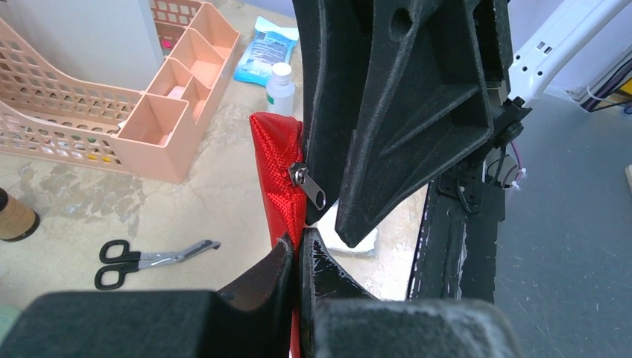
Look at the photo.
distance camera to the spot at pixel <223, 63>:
55 cm
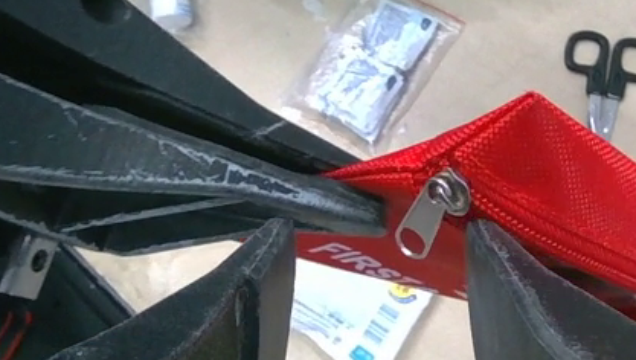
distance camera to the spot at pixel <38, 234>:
17 cm
